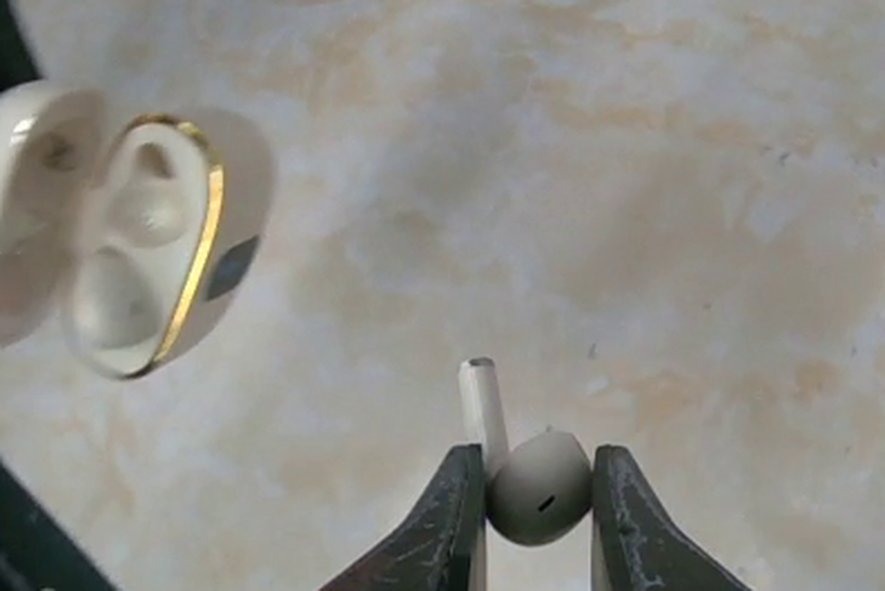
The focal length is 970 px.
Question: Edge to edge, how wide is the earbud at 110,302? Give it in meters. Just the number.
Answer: 0.015

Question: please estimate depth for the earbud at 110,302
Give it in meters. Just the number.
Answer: 0.173

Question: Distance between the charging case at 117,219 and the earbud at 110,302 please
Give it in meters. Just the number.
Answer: 0.015

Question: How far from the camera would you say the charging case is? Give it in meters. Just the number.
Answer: 0.171

